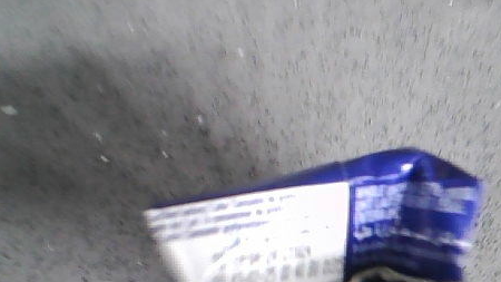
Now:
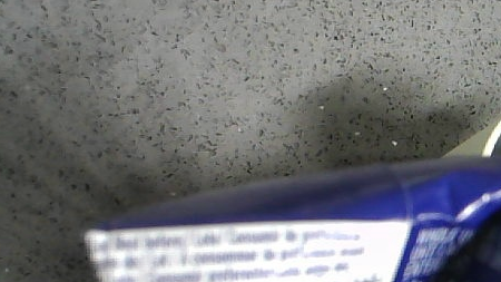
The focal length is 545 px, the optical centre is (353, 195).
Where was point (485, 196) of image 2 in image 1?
moved
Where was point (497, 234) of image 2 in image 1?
on the gripper
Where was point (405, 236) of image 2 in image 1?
moved
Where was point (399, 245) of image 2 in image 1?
moved
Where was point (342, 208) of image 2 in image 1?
moved
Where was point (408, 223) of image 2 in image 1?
moved
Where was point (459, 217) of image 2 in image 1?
moved
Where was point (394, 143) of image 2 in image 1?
out of view
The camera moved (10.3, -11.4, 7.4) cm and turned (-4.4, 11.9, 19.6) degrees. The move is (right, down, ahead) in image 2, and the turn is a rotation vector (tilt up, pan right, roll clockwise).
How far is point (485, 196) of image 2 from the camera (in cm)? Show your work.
Same point in image 1: it moved, so can't triangulate
Depth by eye ≈ 6.9 cm
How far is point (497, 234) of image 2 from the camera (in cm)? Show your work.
Same point in image 1: it moves with the camera, so can't triangulate
Depth by eye ≈ 6.9 cm
